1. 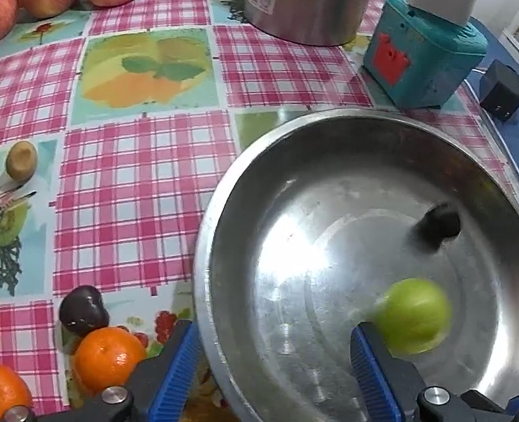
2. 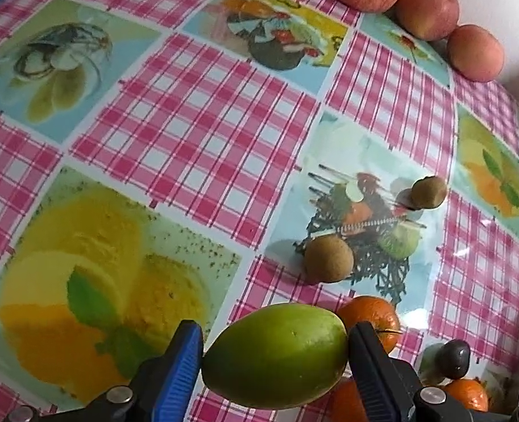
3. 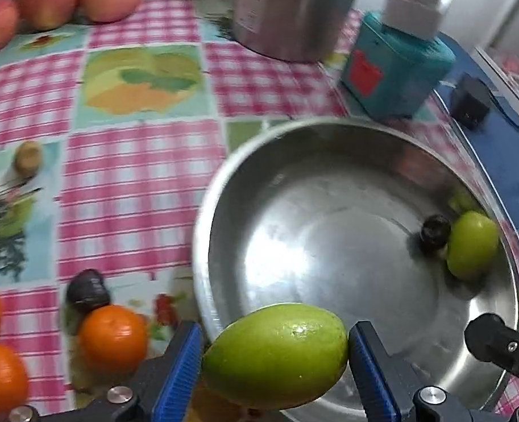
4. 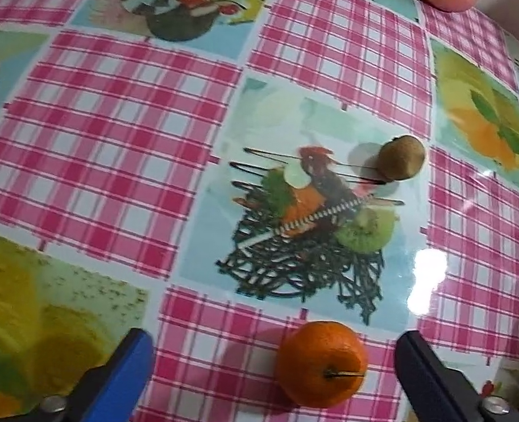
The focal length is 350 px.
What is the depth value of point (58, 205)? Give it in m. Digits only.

0.149

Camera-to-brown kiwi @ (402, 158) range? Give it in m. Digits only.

0.173

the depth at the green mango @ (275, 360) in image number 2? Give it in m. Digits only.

0.102

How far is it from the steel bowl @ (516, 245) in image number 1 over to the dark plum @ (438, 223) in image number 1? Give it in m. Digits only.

0.066

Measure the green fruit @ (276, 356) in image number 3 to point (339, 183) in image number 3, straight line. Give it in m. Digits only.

0.183

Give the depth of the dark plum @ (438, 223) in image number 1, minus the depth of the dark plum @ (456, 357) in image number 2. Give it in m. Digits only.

0.040

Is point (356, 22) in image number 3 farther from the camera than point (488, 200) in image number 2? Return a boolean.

true

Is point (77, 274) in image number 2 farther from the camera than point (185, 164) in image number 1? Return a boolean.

false

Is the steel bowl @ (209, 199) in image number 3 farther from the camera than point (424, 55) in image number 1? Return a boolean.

false

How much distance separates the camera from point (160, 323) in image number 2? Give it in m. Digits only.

0.160

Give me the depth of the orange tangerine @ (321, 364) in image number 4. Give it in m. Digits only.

0.122

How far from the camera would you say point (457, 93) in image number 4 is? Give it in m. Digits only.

0.233

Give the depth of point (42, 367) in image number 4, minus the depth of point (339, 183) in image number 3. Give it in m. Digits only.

-0.138

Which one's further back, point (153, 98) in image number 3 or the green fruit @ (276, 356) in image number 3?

point (153, 98) in image number 3

